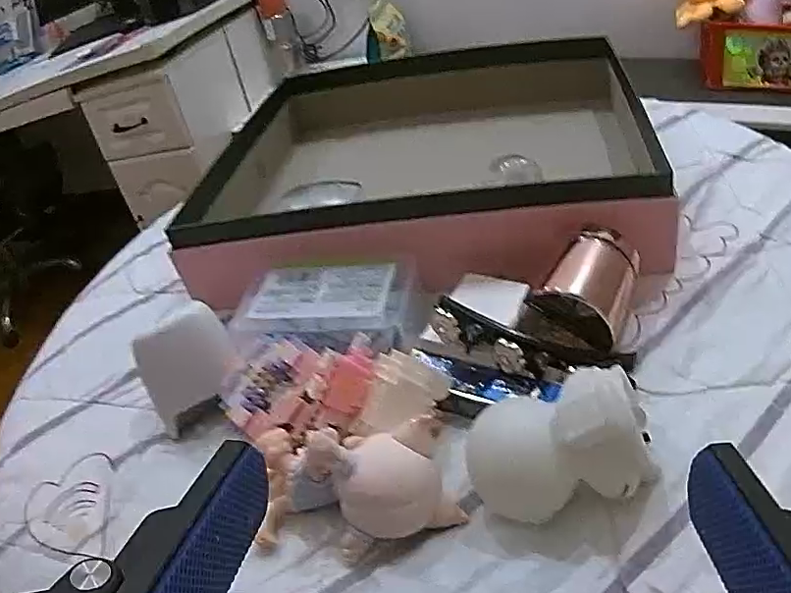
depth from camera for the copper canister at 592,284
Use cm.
The camera sees the copper canister at 592,284 at a depth of 26.2 centimeters.
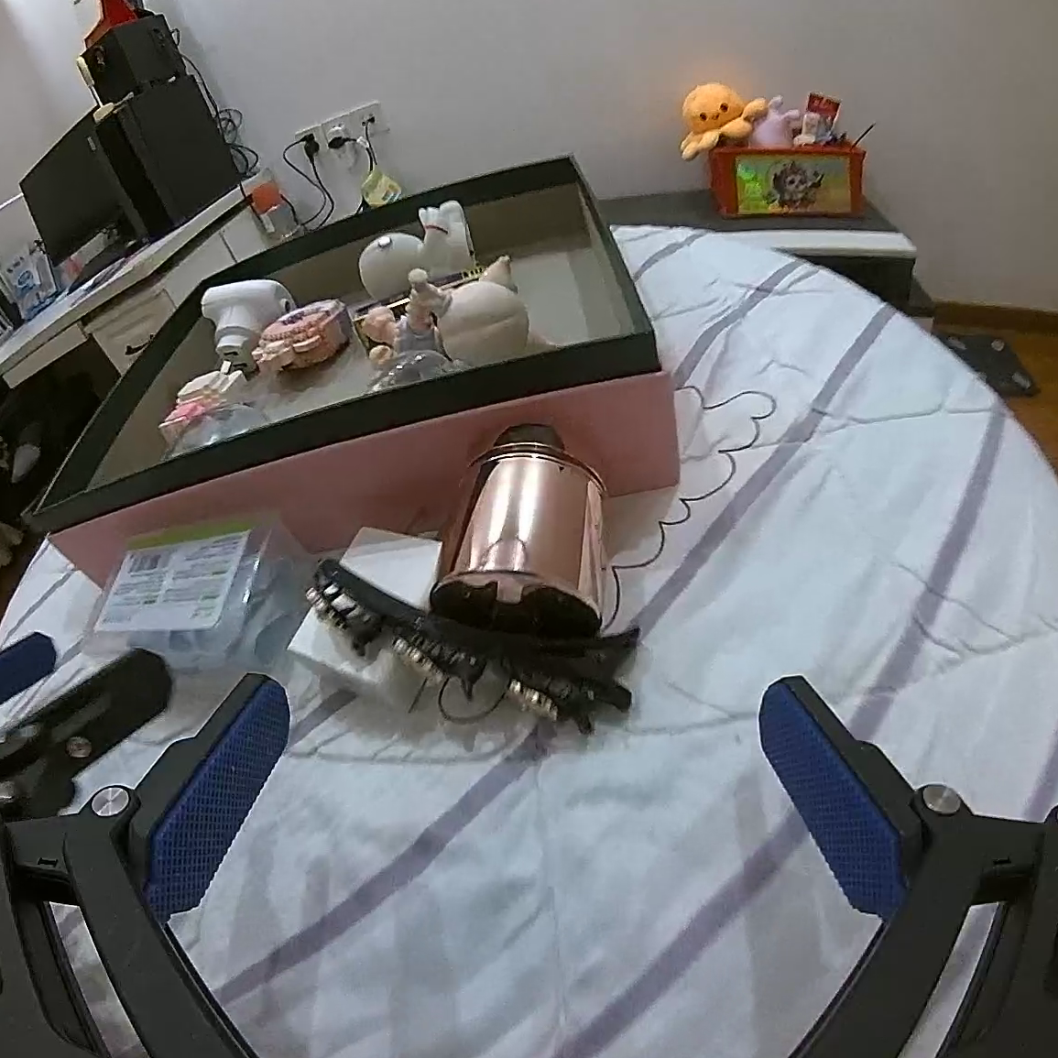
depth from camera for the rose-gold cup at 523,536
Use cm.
The camera sees the rose-gold cup at 523,536 at a depth of 14.2 centimeters.
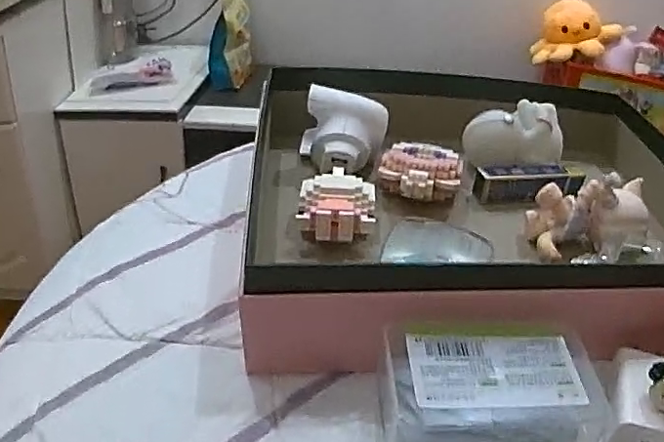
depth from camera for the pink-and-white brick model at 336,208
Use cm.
The camera sees the pink-and-white brick model at 336,208 at a depth of 31.9 centimeters.
